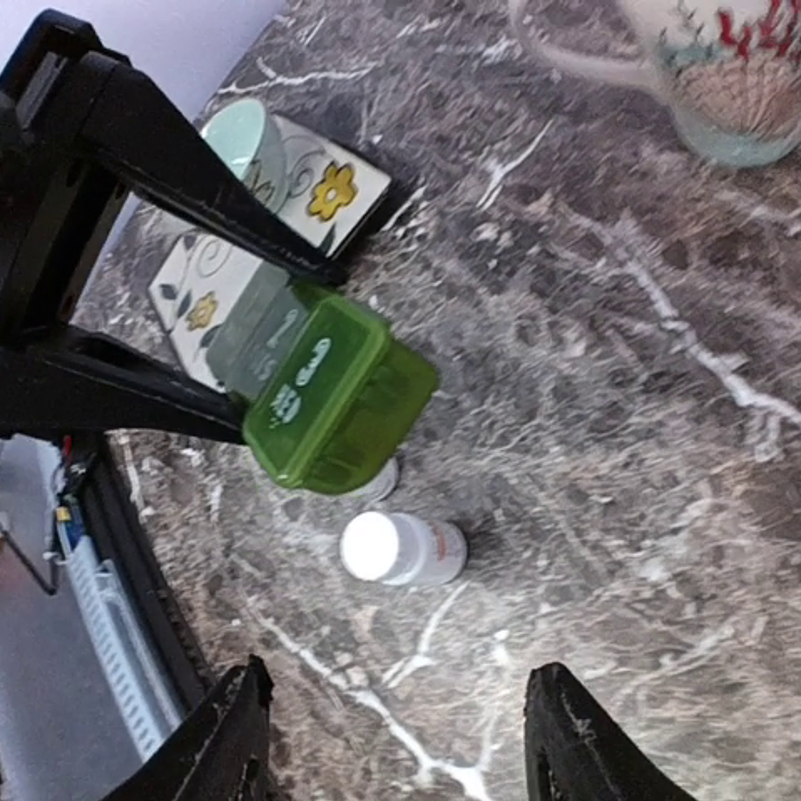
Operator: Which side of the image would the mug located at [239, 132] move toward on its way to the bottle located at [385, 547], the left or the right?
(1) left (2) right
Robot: (2)
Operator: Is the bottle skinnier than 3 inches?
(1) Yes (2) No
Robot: (1)
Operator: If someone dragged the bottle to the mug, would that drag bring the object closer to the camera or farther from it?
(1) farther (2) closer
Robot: (1)
